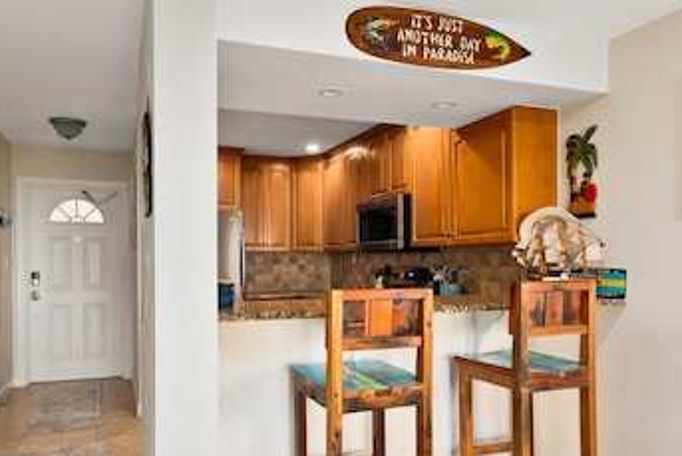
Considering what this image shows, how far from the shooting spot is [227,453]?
2.21 m

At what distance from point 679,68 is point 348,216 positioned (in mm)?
2915

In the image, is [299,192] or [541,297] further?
[299,192]

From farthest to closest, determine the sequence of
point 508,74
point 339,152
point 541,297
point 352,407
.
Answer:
1. point 339,152
2. point 508,74
3. point 541,297
4. point 352,407

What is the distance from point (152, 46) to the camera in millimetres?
1909

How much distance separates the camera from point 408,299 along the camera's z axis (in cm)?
198

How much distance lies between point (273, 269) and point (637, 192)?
12.4ft

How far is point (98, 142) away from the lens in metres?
4.77

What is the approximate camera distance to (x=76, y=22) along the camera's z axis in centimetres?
248

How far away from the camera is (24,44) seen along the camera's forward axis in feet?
8.82

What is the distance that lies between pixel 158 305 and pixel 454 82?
1783 millimetres

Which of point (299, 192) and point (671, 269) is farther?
point (299, 192)

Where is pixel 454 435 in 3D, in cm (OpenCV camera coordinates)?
(57, 106, 268)

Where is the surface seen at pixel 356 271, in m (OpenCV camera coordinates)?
(0.15, 0.47, 5.49)

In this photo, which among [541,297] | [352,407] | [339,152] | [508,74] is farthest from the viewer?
[339,152]

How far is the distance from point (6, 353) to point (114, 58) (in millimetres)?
3127

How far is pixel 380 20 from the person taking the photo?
7.87 ft

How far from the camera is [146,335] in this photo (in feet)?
7.38

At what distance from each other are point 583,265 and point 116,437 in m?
3.17

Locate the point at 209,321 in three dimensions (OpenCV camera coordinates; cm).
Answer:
(-48, 35, 188)

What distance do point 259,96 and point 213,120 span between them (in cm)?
95

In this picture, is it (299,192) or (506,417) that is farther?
(299,192)

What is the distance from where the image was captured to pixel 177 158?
73.2 inches
